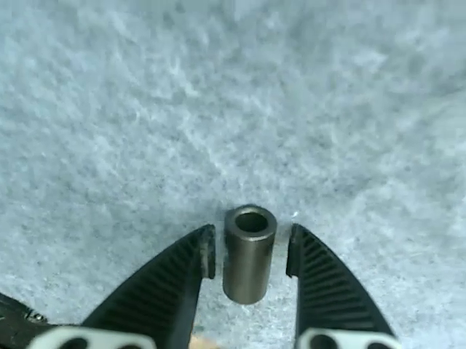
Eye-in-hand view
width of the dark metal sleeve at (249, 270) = 0.6in
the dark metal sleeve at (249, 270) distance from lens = 4.5in
